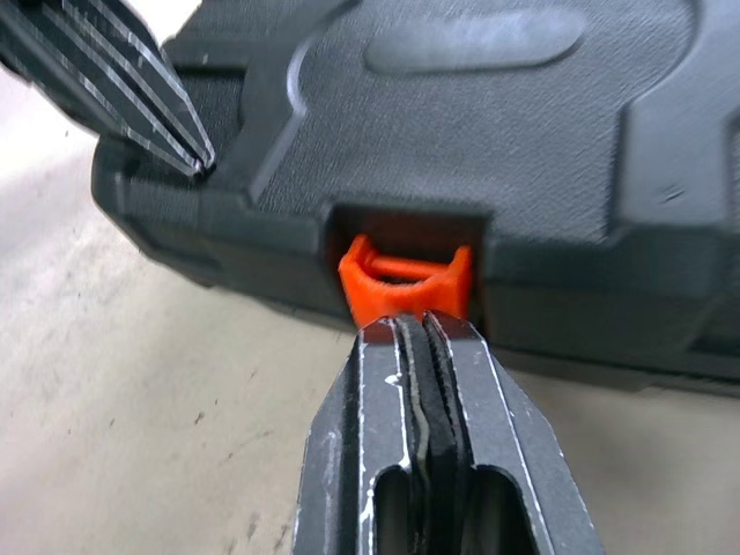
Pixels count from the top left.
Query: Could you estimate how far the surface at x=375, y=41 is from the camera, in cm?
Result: approximately 12.6 centimetres
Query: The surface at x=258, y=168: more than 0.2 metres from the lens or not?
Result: no
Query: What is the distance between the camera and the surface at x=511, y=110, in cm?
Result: approximately 9.8 centimetres
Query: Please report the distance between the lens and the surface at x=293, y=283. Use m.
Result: approximately 0.126 metres
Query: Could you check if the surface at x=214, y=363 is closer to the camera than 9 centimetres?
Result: no
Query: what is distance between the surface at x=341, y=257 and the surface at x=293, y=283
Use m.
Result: approximately 0.023 metres
